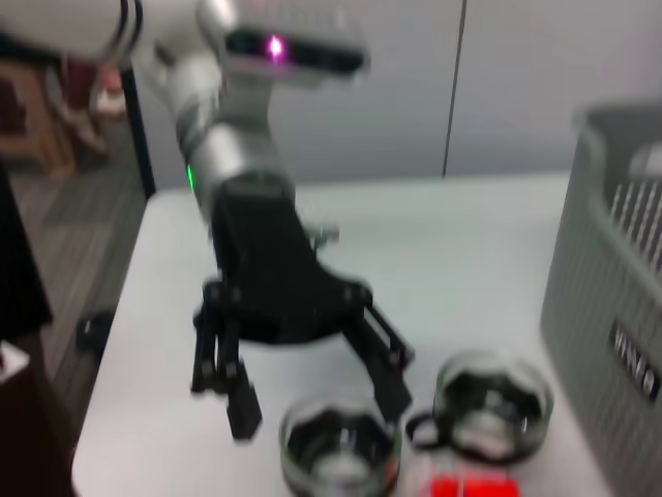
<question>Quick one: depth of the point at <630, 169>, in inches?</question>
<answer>Roughly 19.0 inches.</answer>
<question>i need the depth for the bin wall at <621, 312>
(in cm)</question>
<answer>Roughly 37.1 centimeters.</answer>
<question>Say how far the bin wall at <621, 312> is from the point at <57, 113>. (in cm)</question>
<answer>Roughly 229.4 centimeters.</answer>
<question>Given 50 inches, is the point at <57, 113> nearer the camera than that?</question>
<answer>No.</answer>
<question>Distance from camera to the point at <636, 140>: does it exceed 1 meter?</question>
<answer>No.</answer>
